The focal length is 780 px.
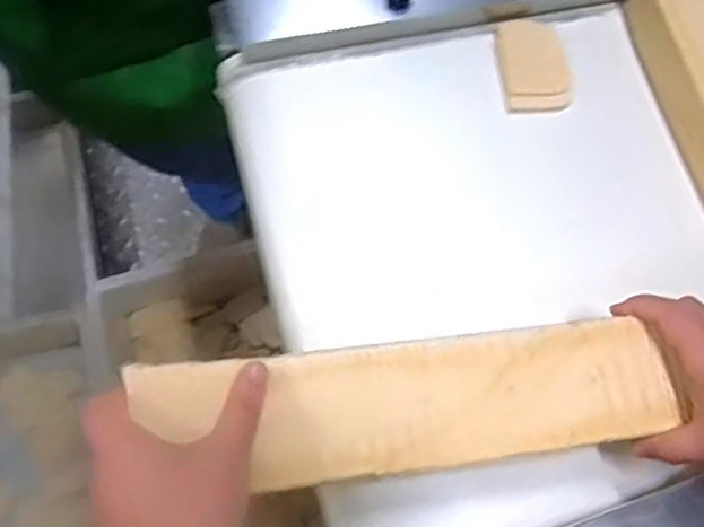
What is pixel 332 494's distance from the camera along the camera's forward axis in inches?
21.05

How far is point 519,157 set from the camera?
2.053 ft

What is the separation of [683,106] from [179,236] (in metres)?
1.028

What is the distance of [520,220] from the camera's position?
0.625 metres

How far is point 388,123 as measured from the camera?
62.5 cm

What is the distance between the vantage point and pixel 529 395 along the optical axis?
0.488 m

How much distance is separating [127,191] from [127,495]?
1.120 m

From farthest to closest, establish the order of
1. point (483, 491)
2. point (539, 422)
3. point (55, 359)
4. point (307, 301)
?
point (55, 359), point (307, 301), point (483, 491), point (539, 422)

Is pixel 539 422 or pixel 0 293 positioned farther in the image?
pixel 0 293

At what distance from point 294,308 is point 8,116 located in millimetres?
1040

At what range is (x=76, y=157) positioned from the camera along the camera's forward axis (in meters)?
1.458

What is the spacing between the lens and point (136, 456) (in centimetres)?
43.5

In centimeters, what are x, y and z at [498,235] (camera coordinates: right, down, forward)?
(12.2, -2.4, 62.7)

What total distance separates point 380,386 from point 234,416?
0.095 m

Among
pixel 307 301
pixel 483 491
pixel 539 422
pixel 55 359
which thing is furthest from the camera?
pixel 55 359

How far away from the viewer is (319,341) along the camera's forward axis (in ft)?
1.941

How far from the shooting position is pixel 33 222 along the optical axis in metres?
1.494

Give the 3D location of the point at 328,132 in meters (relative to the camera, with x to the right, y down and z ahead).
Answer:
(-0.016, -0.105, 0.617)

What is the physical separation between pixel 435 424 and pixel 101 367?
3.102 ft

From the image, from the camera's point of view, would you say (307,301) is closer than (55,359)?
Yes

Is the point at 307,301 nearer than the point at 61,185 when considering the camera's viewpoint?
Yes

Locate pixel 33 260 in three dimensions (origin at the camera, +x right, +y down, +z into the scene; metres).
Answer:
(-0.568, -0.014, 1.505)

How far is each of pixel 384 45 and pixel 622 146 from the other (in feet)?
0.701
